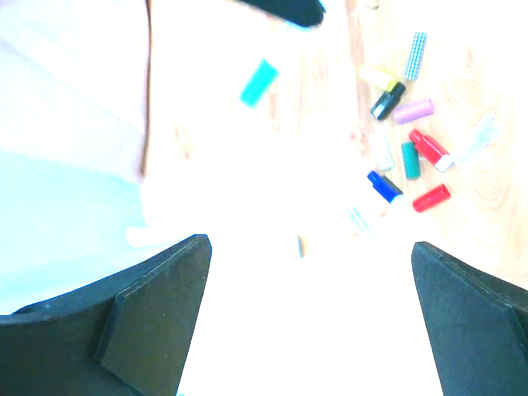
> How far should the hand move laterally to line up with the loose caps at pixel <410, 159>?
8.1 centimeters to the right.
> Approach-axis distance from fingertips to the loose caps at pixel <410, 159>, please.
13.8 centimeters.
